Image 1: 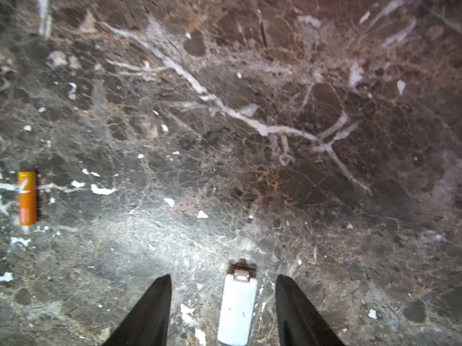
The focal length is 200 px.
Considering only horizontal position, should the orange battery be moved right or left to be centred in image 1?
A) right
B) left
A
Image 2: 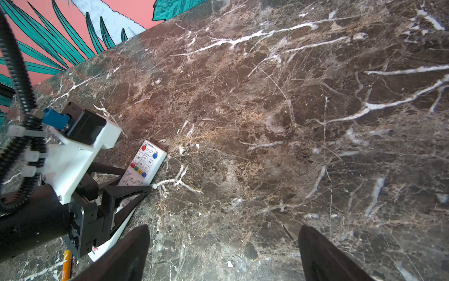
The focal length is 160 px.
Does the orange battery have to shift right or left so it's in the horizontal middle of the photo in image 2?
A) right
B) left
A
